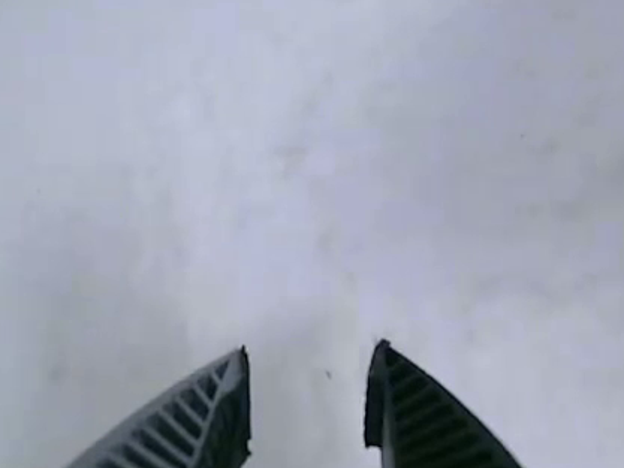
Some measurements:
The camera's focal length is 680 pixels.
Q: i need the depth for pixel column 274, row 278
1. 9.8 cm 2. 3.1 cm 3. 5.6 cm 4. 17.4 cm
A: 4. 17.4 cm
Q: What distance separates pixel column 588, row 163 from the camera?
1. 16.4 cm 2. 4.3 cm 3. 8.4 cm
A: 1. 16.4 cm
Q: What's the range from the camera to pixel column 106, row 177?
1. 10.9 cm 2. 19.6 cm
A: 2. 19.6 cm
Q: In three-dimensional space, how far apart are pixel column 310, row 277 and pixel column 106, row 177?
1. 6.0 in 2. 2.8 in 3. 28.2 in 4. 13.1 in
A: 2. 2.8 in
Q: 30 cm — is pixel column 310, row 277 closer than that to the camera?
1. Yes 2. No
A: 1. Yes
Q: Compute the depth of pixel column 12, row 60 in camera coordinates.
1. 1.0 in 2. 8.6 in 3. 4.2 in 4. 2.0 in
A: 2. 8.6 in
